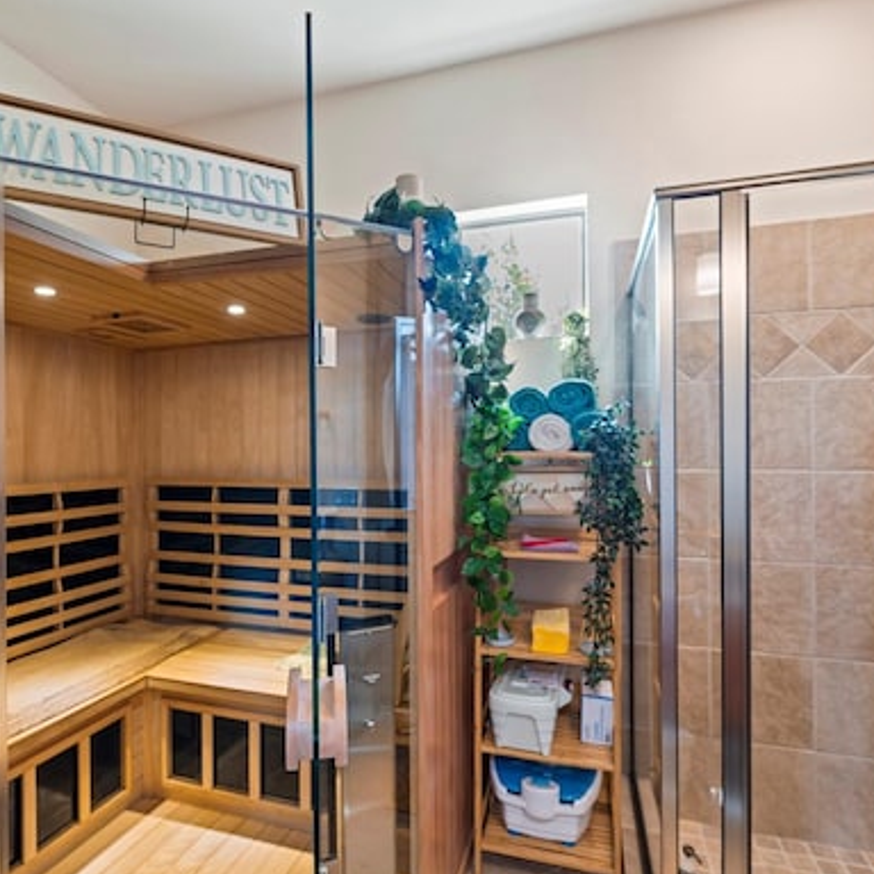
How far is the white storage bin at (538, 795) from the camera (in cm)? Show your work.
Endpoints: (489, 773), (601, 789)
Real span ≈ 34.0 cm
Span in the image = sqrt((601 - 489)^2 + (789 - 773)^2) = 113 px
Focal length ≈ 540 px
Distance = focal length * real span / span in the image = 540 * 34.0 / 113 = 162.5 cm
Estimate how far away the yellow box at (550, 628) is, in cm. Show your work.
Endpoints: (551, 607), (551, 654)
Real span ≈ 14.3 cm
Span in the image = 654 - 607 = 47 px
Distance = focal length * real span / span in the image = 540 * 14.3 / 47 = 164.3 cm
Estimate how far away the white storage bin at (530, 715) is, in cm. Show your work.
Endpoints: (529, 665), (529, 752)
Real span ≈ 26.3 cm
Span in the image = 752 - 665 = 87 px
Distance = focal length * real span / span in the image = 540 * 26.3 / 87 = 163.2 cm
